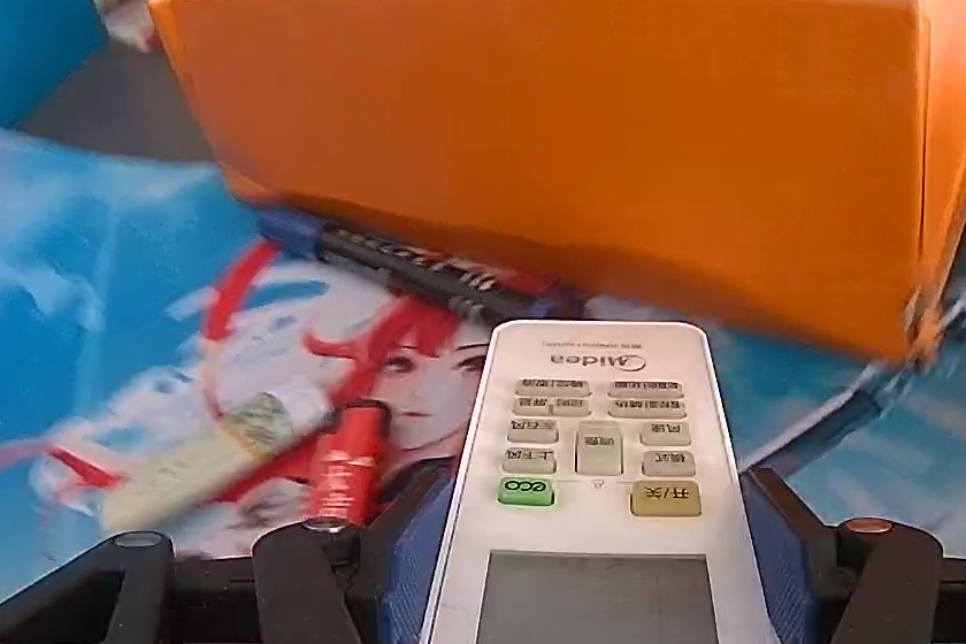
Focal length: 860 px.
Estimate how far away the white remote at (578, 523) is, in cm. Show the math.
Real span ≈ 4.0 cm
Edges: (447, 521), (747, 527)
Span in pixels = √((747 - 447)² + (527 - 521)²) = 300 px
Depth = focal length · real span / span in pixels = 860 · 4.0 / 300 = 11.5 cm
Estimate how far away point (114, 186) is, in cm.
41.3
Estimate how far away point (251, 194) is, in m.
0.343
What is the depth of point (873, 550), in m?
0.087
